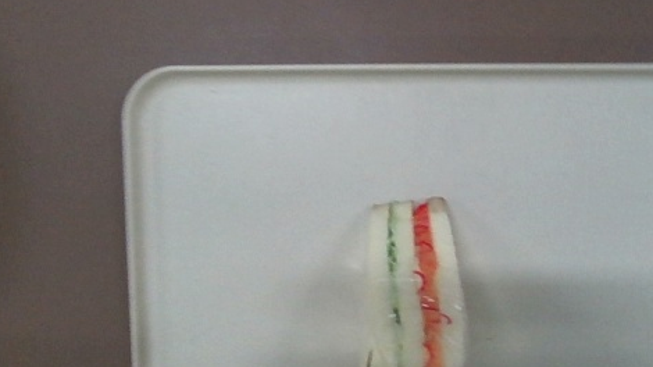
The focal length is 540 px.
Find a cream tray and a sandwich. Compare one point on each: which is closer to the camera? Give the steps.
Cream tray: at (239, 209), depth ≈ 34.7 cm
Sandwich: at (410, 324), depth ≈ 29.5 cm
Compare the depths: 29.5 < 34.7
Closer to the camera: sandwich
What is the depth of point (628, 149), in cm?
33.3
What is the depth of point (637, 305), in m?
0.341
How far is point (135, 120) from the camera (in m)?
0.345
